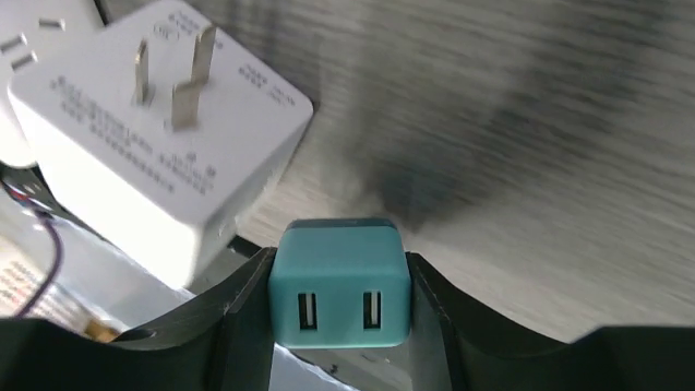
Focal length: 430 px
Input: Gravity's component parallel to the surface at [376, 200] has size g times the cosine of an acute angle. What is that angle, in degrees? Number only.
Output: 90
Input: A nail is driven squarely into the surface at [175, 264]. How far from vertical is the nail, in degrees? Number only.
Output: 5
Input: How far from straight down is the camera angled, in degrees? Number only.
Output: 54
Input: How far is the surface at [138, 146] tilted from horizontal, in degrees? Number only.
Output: 87
